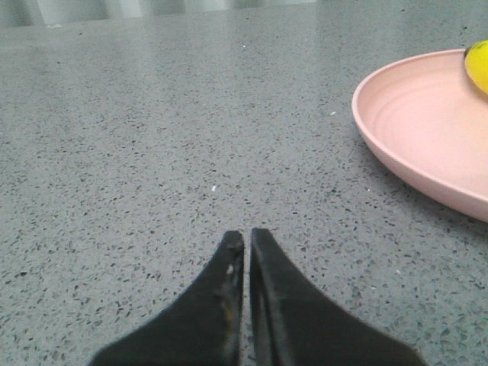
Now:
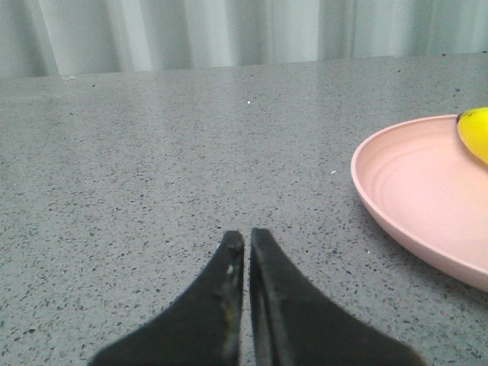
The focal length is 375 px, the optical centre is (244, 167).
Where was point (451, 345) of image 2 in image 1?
[454, 277]
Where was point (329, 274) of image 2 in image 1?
[327, 212]
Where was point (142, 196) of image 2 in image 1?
[133, 142]
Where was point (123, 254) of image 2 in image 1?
[115, 198]
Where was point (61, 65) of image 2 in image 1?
[45, 13]
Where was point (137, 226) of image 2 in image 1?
[129, 171]
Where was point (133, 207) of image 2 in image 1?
[125, 152]
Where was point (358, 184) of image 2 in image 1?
[360, 120]
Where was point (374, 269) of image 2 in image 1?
[375, 206]
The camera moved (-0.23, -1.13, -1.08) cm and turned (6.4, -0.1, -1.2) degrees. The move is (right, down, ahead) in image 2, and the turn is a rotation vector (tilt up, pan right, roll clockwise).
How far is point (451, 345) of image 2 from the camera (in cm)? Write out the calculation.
Match in image 1: (454, 277)
Lens distortion: small
Corrected for the turn = (454, 277) rotated by (-6.4, 0.1, 1.2) degrees = (461, 329)
Parallax in y = 329 - 345 = -16 px
Pixels from centre = 329 - 167 = 162 px
Depth = (focal length * move down - pixels from centre * move ahead) / parallax = (375 * (-1.13) - 162 * (-1.08)) / (-16) = (-423.75 - (-174.96)) / (-16) = -248.79 / (-16) = 15.5 cm
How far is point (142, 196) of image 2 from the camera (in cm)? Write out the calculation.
Match in image 1: (133, 142)
Lens distortion: small
Corrected for the turn = (133, 142) rotated by (-6.4, 0.1, 1.2) degrees = (134, 182)
Parallax in y = 182 - 196 = -14 px
Pixels from centre = 182 - 167 = 15 px
Depth = (focal length * move down - pixels from centre * move ahead) / parallax = (375 * (-1.13) - 15 * (-1.08)) / (-14) = (-423.75 - (-16.2)) / (-14) = -407.55 / (-14) = 29.1 cm
